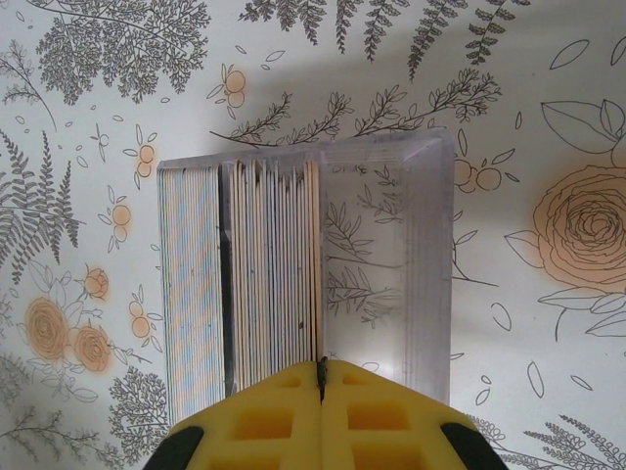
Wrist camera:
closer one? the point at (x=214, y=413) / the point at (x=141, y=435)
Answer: The point at (x=214, y=413).
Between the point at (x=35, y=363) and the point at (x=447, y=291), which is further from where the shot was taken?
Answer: The point at (x=35, y=363).
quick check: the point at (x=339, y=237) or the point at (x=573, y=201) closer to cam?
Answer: The point at (x=573, y=201).
